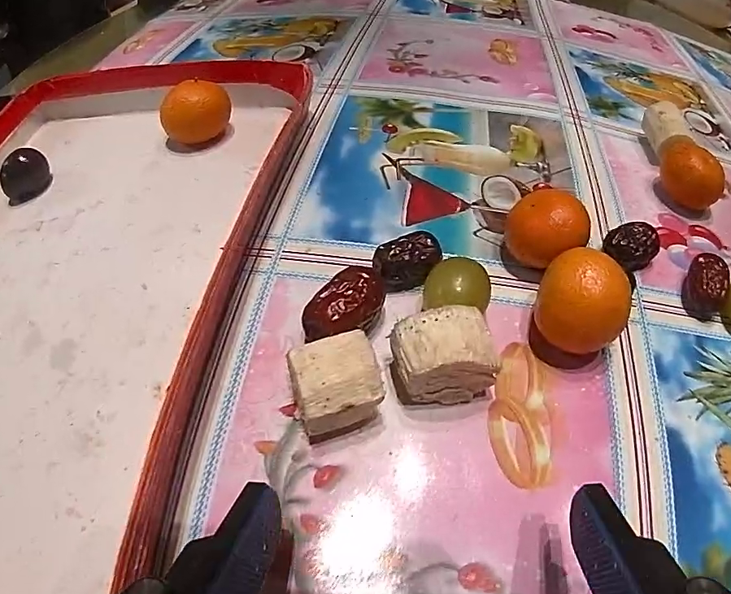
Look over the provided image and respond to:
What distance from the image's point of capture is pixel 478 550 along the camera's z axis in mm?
128

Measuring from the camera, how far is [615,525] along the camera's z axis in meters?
0.086

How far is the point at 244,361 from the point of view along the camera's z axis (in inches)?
6.66

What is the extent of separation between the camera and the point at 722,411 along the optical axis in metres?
0.152

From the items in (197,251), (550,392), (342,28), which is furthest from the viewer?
(342,28)

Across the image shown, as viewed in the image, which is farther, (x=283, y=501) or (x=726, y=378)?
(x=726, y=378)

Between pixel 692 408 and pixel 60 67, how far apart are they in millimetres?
528

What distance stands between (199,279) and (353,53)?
0.219 meters

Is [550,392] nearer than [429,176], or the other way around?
[550,392]

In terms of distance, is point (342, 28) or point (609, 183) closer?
point (609, 183)

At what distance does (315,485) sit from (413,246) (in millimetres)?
91

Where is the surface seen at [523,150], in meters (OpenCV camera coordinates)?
(0.081, -0.079, 0.248)

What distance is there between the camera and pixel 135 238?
204mm

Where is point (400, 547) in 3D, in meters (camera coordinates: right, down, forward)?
(0.009, 0.071, 0.129)

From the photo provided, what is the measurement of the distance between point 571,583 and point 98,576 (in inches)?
5.63

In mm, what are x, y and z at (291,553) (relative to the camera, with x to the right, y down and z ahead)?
(-23, 72, 129)

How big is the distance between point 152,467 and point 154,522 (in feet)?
0.063

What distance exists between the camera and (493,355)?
14.4 centimetres

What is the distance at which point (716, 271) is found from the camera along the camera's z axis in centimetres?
17.4

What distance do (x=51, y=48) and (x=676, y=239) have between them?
0.650 metres

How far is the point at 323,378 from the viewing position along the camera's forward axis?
5.37 inches

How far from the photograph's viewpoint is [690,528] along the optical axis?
0.125 metres

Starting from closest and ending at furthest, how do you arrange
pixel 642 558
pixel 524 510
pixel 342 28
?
1. pixel 642 558
2. pixel 524 510
3. pixel 342 28
